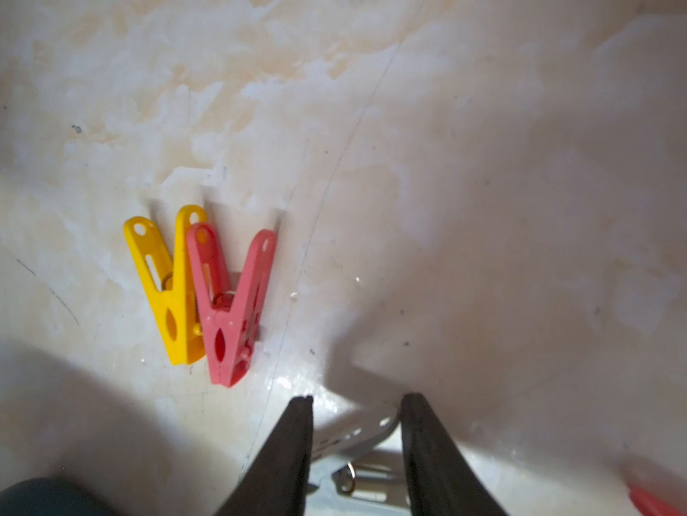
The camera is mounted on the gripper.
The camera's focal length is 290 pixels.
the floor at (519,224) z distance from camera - 3 inches
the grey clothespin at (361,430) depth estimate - 4 inches
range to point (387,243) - 4 inches
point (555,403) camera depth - 3 inches
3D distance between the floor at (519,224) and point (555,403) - 2 inches
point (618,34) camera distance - 3 inches
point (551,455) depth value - 3 inches
